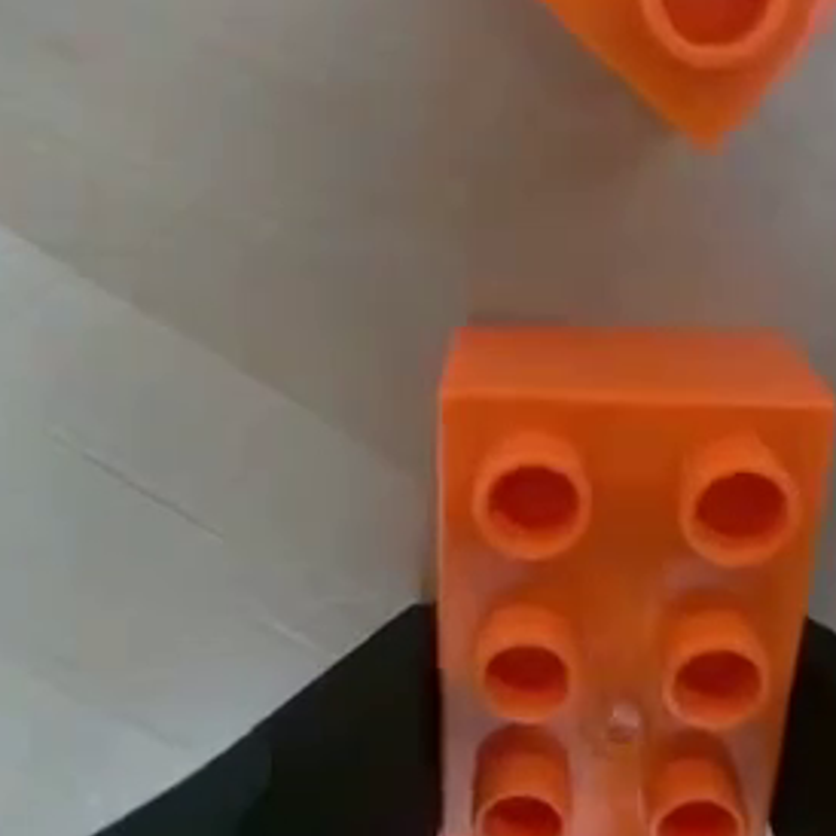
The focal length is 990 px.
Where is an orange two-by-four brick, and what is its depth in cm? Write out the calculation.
Position in the image: (636, 550)
Endpoints: (436, 648), (793, 660)
Size in pixels = sqrt((793 - 436)**2 + (660 - 648)**2) = 357 px
Real size ~ 3.1 cm
Depth = focal length * real size / size in pixels = 990 * 3.1 / 357 = 8.6 cm
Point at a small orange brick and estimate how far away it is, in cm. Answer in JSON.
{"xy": [684, 7], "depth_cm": 6.6}
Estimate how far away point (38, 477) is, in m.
0.102
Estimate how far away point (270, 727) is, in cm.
7.2
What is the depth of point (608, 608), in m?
0.085
